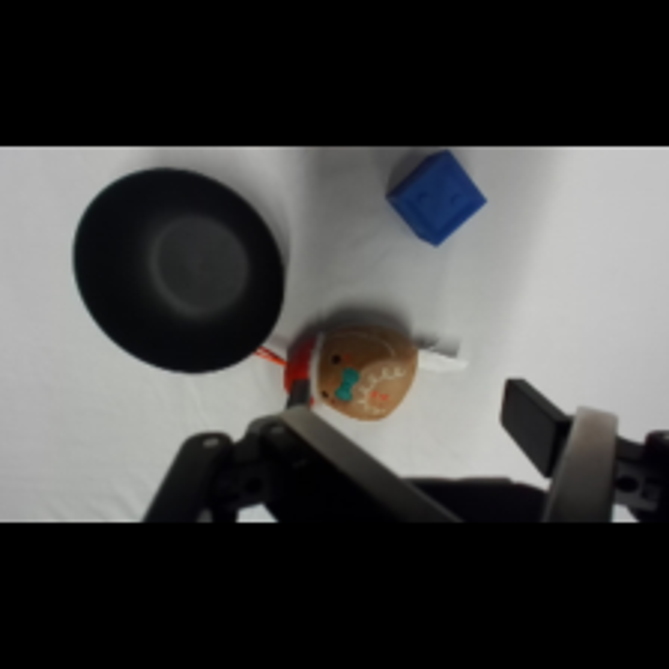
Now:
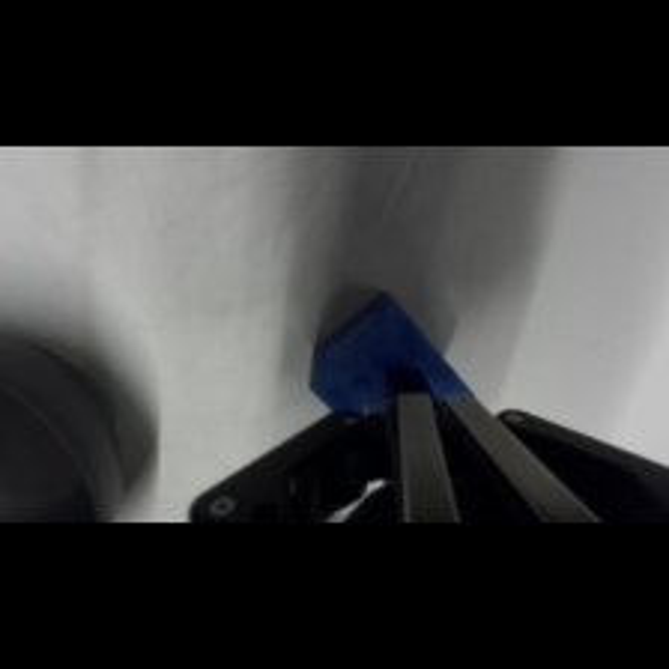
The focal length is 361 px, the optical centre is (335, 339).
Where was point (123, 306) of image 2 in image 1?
[270, 173]
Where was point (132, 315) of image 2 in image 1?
[276, 179]
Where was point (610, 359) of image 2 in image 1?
[564, 196]
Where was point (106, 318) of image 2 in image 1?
[259, 182]
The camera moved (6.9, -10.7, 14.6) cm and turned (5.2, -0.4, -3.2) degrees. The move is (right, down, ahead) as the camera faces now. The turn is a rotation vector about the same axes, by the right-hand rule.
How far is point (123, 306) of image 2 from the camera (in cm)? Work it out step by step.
Same point in image 1: (270, 173)
Lens distortion: small
Corrected for the turn = (270, 173) rotated by (-5.2, 0.4, 3.2) degrees = (283, 208)
Shift in x = 283 − 123 = 160 px
Pixels from centre = 283 − 335 = -52 px
Depth = (focal length × move right − pixels from centre × move ahead) ÷ shift = (361 × 6.9 − (-52) × 14.6) ÷ 160 = (2490.9 − (-759.2)) ÷ 160 = 3250.1 ÷ 160 = 20.3 cm
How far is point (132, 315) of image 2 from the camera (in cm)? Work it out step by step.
Same point in image 1: (276, 179)
Lens distortion: small
Corrected for the turn = (276, 179) rotated by (-5.2, 0.4, 3.2) degrees = (288, 214)
Shift in x = 288 − 132 = 156 px
Pixels from centre = 288 − 335 = -47 px
Depth = (focal length × move right − pixels from centre × move ahead) ÷ shift = (361 × 6.9 − (-47) × 14.6) ÷ 156 = (2490.9 − (-686.2)) ÷ 156 = 3177.1 ÷ 156 = 20.4 cm
